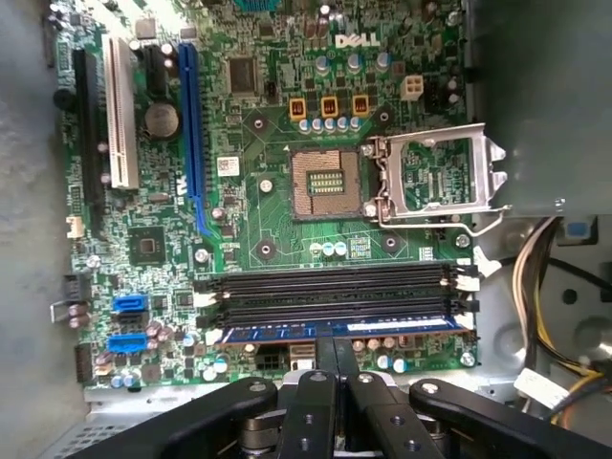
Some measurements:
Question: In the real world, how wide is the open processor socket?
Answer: 3.9 centimetres.

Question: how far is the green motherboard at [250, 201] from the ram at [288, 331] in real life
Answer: 8.0 centimetres.

